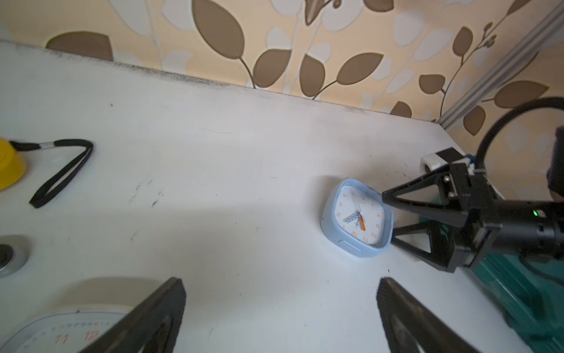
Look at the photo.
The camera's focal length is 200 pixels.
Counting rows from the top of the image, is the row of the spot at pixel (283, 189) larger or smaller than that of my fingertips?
smaller

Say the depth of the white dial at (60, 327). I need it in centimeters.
14.0 cm

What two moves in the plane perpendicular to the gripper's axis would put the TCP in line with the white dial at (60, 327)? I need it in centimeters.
15.7 cm to the left, then 6.5 cm down

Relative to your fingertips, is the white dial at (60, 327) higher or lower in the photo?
lower

